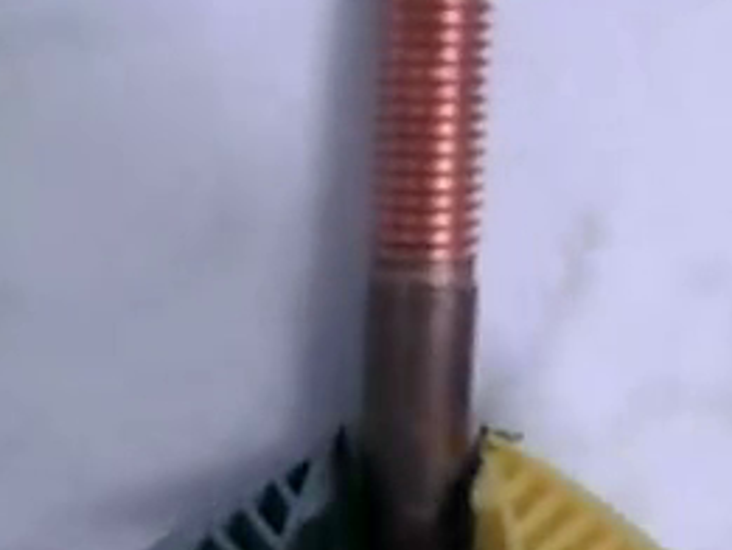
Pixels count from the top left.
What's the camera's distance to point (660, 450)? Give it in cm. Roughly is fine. 13 cm
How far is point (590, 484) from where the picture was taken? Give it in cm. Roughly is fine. 13 cm
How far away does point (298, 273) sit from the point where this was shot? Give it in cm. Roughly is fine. 12 cm
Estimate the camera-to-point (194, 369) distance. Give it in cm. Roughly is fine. 12 cm
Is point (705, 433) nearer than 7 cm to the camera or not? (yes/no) No
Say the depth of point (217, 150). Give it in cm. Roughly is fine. 11 cm
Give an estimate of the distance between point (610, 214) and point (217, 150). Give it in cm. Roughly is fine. 4 cm
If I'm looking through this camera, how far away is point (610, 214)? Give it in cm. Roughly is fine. 12 cm
